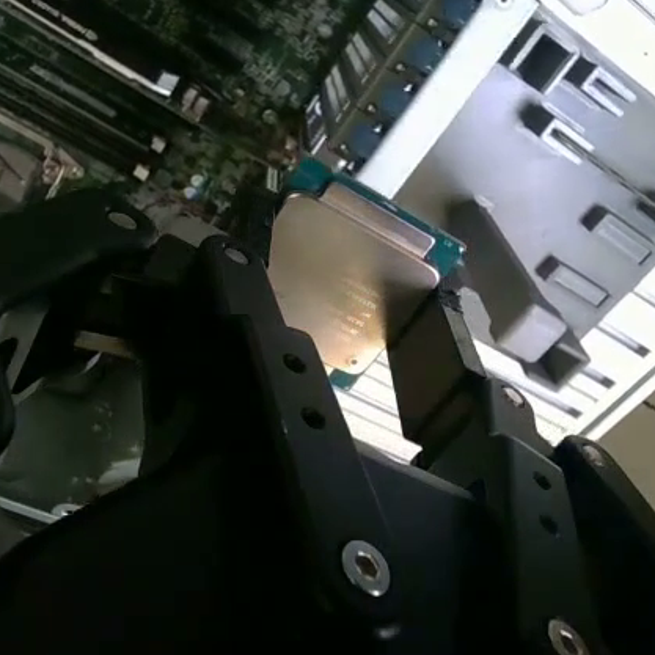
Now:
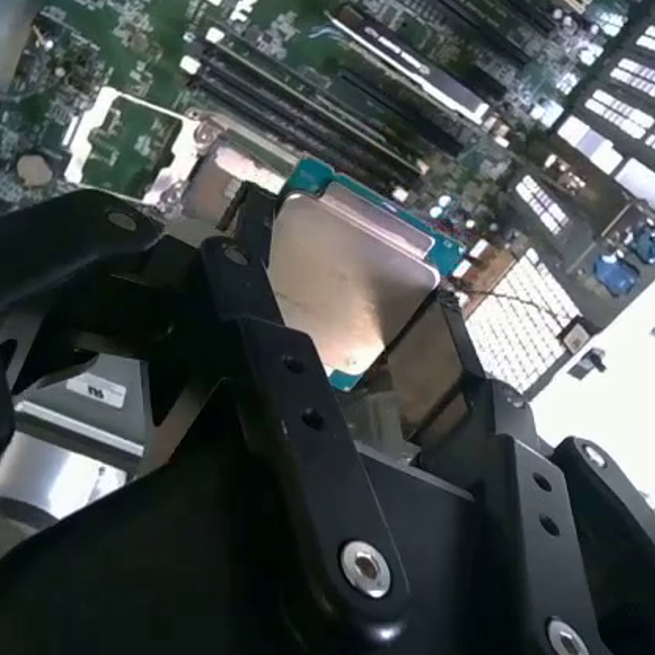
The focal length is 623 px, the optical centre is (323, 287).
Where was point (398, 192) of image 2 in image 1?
[137, 170]
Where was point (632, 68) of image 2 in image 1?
[357, 41]
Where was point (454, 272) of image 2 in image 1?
hidden
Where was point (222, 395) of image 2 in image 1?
on the gripper
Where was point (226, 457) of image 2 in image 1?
on the gripper
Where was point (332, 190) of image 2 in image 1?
moved
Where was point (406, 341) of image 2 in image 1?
moved
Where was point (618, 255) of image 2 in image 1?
hidden
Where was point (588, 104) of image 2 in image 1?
[326, 80]
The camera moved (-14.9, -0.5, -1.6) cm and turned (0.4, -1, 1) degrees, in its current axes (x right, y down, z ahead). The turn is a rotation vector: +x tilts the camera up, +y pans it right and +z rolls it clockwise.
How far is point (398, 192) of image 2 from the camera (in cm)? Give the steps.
Match in image 1: (137, 170)
Lens distortion: small
Without the rotation = (137, 170) rotated by (-0.4, 1, -1) degrees = (147, 178)
Disparity in x = 147 − 398 = -251 px
Pixels from centre = 147 − 323 = -176 px
Depth = (focal length × move right − pixels from centre × move ahead) / disparity = (623 × (-14.9) − (-176) × (-1.6)) / (-251) = (-9282.7 − 281.6) / (-251) = -9564.3 / (-251) = 38.1 cm
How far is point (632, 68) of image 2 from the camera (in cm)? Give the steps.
Match in image 1: (357, 41)
Lens distortion: small
Without the rotation = (357, 41) rotated by (-0.4, 1, -1) degrees = (364, 45)
Disparity in x = 364 − 632 = -268 px
Pixels from centre = 364 − 323 = 41 px
Depth = (focal length × move right − pixels from centre × move ahead) / disparity = (623 × (-14.9) − 41 × (-1.6)) / (-268) = (-9282.7 − (-65.6)) / (-268) = -9217.1 / (-268) = 34.4 cm
